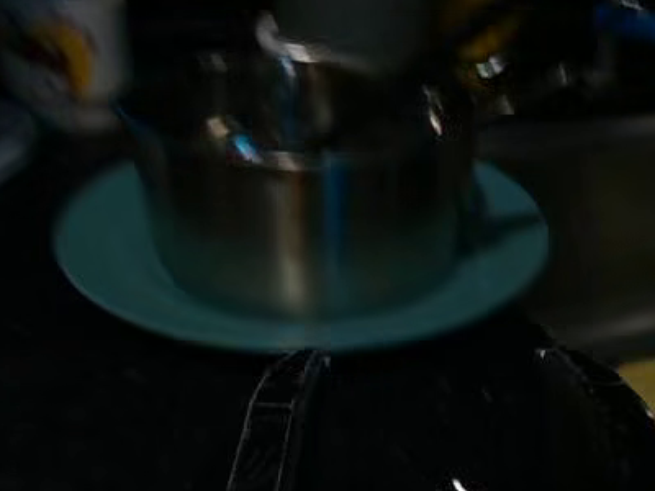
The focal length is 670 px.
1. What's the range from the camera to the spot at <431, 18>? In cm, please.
48.0 centimeters
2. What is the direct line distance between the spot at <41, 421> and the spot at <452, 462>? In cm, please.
12.4 centimeters
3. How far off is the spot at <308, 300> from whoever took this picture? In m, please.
0.245 meters
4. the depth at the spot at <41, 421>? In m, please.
0.203 meters
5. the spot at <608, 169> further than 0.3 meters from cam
yes
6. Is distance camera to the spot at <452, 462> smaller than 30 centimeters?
yes
